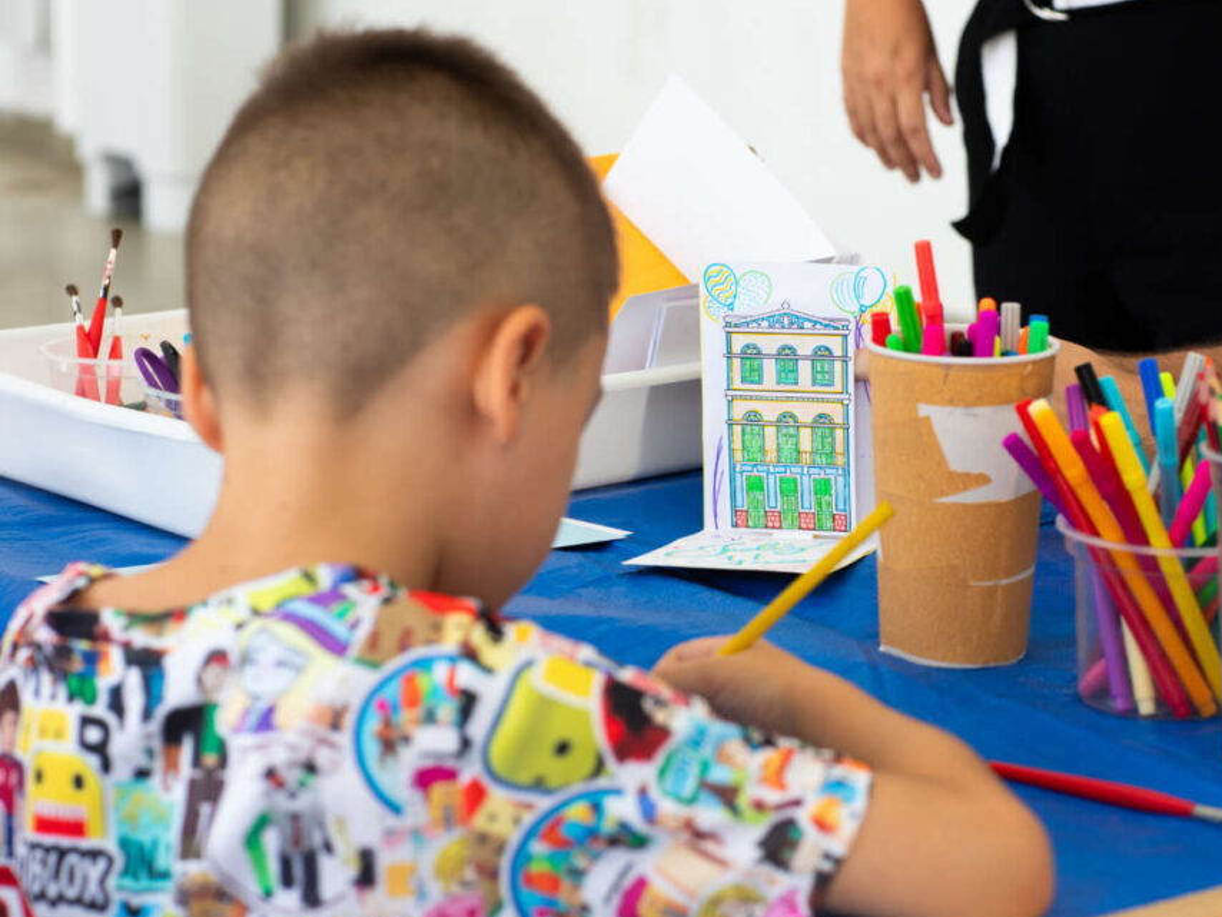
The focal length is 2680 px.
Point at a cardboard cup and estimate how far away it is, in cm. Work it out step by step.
Pixel: (955, 502)
Edges: (952, 325), (957, 664)
Apparent size = sqrt((957 - 952)**2 + (664 - 325)**2) = 339 px
Physical size ~ 14.7 cm
Distance = focal length * physical size / apparent size = 2680 * 14.7 / 339 = 116.2 cm
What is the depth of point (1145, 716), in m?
1.107
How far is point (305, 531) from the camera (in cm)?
94.7
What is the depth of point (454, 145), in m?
0.961
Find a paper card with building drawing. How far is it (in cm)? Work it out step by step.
Pixel: (780, 415)
Edges: (756, 567), (803, 266)
Apparent size = sqrt((803 - 756)**2 + (567 - 266)**2) = 305 px
Physical size ~ 15.7 cm
Distance = focal length * physical size / apparent size = 2680 * 15.7 / 305 = 138.0 cm
